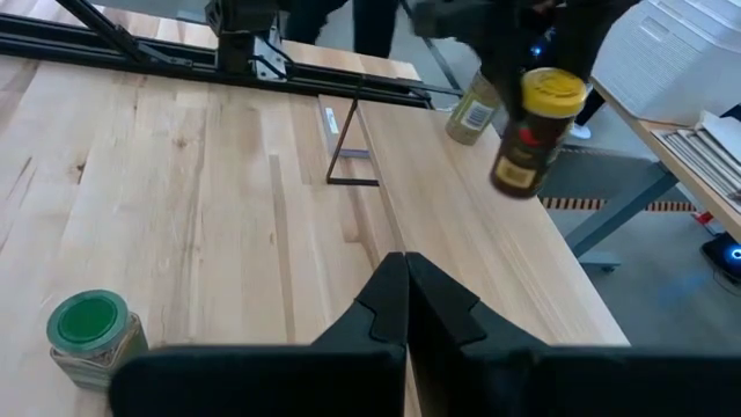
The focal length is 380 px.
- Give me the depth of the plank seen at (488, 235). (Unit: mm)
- That's 376 mm.
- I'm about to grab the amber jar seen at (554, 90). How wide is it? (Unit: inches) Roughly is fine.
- Something like 2 in.
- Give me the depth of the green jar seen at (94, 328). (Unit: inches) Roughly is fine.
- Roughly 10 in.
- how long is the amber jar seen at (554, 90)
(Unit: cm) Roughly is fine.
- I'd guess 11 cm.
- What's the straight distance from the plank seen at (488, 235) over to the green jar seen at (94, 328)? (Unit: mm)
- The distance is about 334 mm.
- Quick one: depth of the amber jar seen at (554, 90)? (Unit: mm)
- Its depth is about 285 mm.
